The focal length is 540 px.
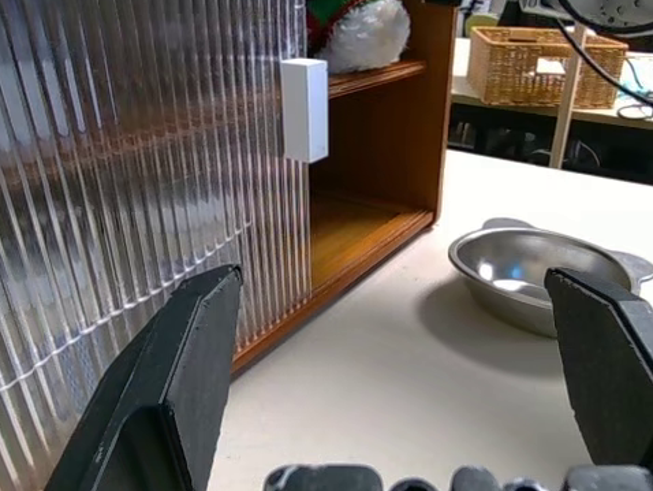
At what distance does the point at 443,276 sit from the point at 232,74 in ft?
0.85

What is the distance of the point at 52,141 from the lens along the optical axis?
0.736ft

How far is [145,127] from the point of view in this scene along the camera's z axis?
0.847ft

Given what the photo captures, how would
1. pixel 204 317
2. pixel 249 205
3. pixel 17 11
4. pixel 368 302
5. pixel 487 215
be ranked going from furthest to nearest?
pixel 487 215 → pixel 368 302 → pixel 249 205 → pixel 17 11 → pixel 204 317

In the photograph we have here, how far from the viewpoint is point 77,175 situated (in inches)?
9.31

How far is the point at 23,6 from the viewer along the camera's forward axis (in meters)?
0.20

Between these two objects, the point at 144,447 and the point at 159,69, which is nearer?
the point at 144,447

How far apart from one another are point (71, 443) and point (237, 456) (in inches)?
9.60

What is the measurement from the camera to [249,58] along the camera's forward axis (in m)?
0.30

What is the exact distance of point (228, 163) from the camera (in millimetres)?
306

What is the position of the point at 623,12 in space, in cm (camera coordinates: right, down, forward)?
(18.6, -14.6, 32.6)

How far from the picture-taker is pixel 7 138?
0.688ft

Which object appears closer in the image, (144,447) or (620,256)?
(144,447)

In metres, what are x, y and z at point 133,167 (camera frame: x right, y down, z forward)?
(-0.090, -0.036, 0.258)

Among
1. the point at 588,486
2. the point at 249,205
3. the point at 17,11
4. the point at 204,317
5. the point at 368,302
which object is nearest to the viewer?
the point at 588,486

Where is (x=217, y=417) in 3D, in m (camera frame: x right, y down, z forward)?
(-0.018, 0.029, 0.090)

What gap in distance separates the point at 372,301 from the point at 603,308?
35.3 cm

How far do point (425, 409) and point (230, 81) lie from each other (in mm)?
221

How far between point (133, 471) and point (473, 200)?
59.5 cm

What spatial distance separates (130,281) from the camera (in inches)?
10.61

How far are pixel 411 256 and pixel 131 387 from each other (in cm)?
44.7

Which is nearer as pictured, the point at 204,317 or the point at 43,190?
the point at 204,317

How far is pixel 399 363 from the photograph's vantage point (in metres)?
0.36
